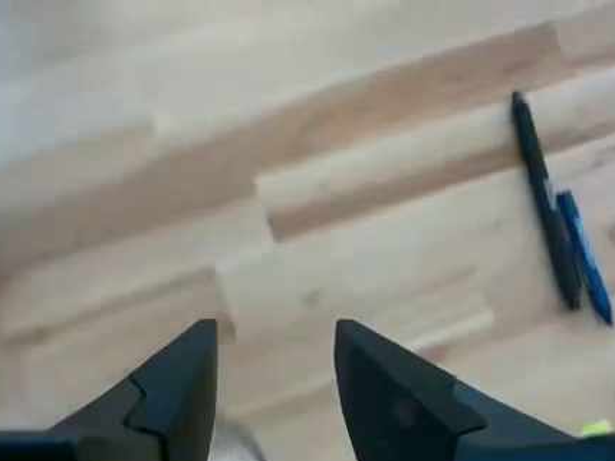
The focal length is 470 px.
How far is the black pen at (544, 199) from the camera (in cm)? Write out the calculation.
True size ≈ 14.3 cm
Opposite edges: (514, 92), (576, 309)
Apparent size = √((576 - 514)² + (309 - 92)²) = 226 px
Depth = focal length × true size / apparent size = 470 × 14.3 / 226 = 29.7 cm
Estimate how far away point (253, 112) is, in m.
0.292
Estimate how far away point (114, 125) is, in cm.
28.6
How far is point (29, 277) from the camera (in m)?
0.271
